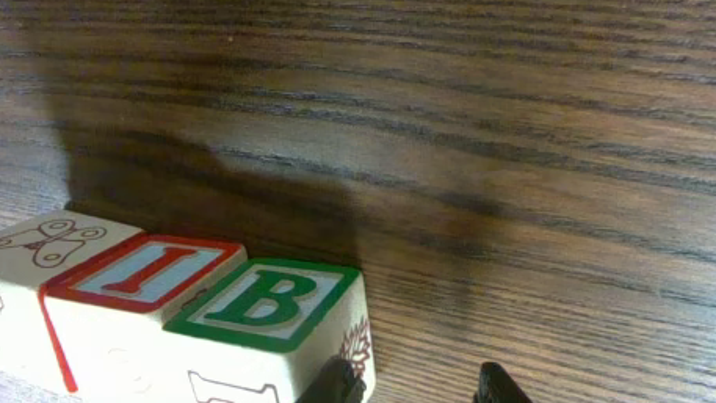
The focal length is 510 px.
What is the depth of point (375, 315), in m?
0.115
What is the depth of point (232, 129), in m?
0.109
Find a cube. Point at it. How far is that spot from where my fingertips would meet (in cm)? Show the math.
Where the fingertips would meet: at (411, 387), depth ≈ 9.5 cm
Cube: at (279, 319), depth ≈ 9.5 cm
Ahead = object depth - fingertip depth = 9.5 - 9.5 = 0.0 cm
Right of the fingertips ≈ -2.5 cm
Down from the fingertips ≈ -1.3 cm
Distance = √(ahead² + right² + down²) = √(0.0² + (-2.5)² + (-1.3)²) = 2.8 cm
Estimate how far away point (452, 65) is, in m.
0.089
